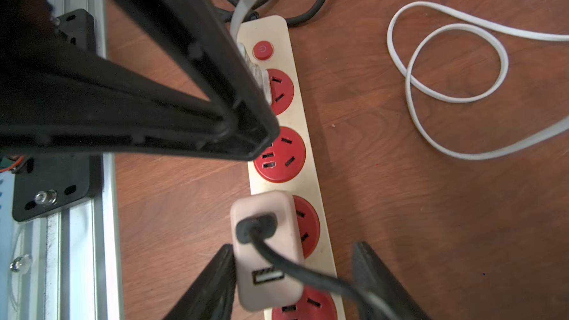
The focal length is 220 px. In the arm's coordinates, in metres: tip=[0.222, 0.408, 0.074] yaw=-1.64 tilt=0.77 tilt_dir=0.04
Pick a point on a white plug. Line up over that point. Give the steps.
White plug: at (266, 289)
Going straight down, the gripper lands at: (303, 244)
Offset right in the image: about -0.010 m
Offset up in the image: about -0.008 m
Image right, in the arm's axes = (cos(yaw), sin(yaw)) = (cos(-1.64), sin(-1.64)) = (-0.069, -0.998)
Image up, in the arm's axes = (-sin(yaw), cos(yaw)) = (0.998, -0.069)
Move = offset right * image right + offset up * image up = -0.010 * (-0.069, -0.998) + (-0.008) * (0.998, -0.069) = (-0.007, 0.011) m
Target = tip + move = (0.222, 0.408) + (-0.007, 0.011) = (0.215, 0.419) m
Length of the move = sqrt((-0.007)^2 + 0.011^2) = 0.013 m
Lined up before the move (within 0.02 m)? 0.013 < 0.02, so yes
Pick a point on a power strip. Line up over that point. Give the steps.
Power strip: at (269, 30)
Going straight down, the gripper lands at: (303, 244)
Offset right in the image: about -0.027 m
Offset up in the image: about 0.142 m
Image right, in the arm's axes = (cos(yaw), sin(yaw)) = (cos(-1.64), sin(-1.64)) = (-0.069, -0.998)
Image up, in the arm's axes = (-sin(yaw), cos(yaw)) = (0.998, -0.069)
Move = offset right * image right + offset up * image up = -0.027 * (-0.069, -0.998) + 0.142 * (0.998, -0.069) = (0.144, 0.017) m
Target = tip + move = (0.222, 0.408) + (0.144, 0.017) = (0.366, 0.425) m
Length of the move = sqrt(0.144^2 + 0.017^2) = 0.145 m
Lined up before the move (within 0.02 m)? 0.145 >= 0.02, so no
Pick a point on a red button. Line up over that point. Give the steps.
Red button: at (262, 50)
Going straight down, the gripper lands at: (303, 244)
Offset right in the image: about -0.031 m
Offset up in the image: about 0.125 m
Image right, in the arm's axes = (cos(yaw), sin(yaw)) = (cos(-1.64), sin(-1.64)) = (-0.069, -0.998)
Image up, in the arm's axes = (-sin(yaw), cos(yaw)) = (0.998, -0.069)
Move = offset right * image right + offset up * image up = -0.031 * (-0.069, -0.998) + 0.125 * (0.998, -0.069) = (0.127, 0.022) m
Target = tip + move = (0.222, 0.408) + (0.127, 0.022) = (0.349, 0.430) m
Length of the move = sqrt(0.127^2 + 0.022^2) = 0.129 m
Lined up before the move (within 0.02 m)? 0.129 >= 0.02, so no
